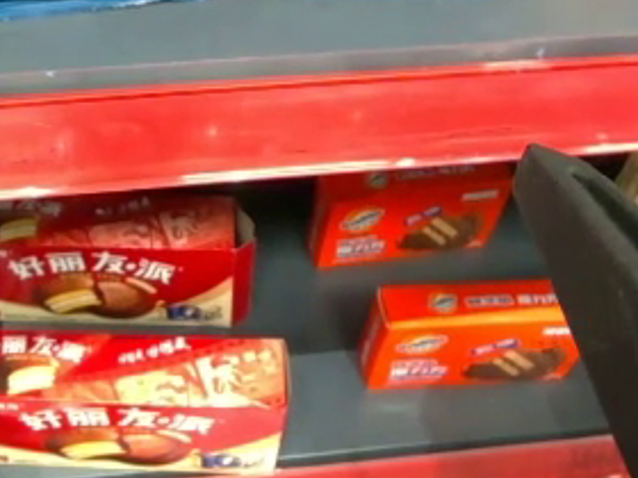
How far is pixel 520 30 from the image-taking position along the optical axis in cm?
29.7

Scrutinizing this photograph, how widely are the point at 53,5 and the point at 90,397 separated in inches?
11.65

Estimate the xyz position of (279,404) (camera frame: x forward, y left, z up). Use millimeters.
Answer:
(506, 28, -109)

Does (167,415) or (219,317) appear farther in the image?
(219,317)

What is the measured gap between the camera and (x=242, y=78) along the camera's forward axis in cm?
26.9

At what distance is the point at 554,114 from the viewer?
0.302 metres

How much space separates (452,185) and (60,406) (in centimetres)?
37.1

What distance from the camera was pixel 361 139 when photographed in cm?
28.3

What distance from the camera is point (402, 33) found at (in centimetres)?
28.8

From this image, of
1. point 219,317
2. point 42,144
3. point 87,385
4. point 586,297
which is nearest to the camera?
point 586,297

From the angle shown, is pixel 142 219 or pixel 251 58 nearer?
pixel 251 58

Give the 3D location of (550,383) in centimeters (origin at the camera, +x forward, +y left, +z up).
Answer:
(65.8, -18.3, -11.6)

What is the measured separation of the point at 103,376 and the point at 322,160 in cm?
28.0

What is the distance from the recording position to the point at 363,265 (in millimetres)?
704

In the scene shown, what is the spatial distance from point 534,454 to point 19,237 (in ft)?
1.438

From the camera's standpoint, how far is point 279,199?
0.730 meters

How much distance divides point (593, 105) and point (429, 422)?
1.235 ft

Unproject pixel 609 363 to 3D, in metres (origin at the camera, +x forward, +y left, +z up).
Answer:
(0.104, -0.036, -0.016)

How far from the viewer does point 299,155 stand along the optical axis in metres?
0.279

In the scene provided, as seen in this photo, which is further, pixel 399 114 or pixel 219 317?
pixel 219 317

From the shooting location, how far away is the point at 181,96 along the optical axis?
10.21 inches

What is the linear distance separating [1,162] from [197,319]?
39.0 centimetres

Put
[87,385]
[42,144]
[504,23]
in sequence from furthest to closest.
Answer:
[87,385]
[504,23]
[42,144]
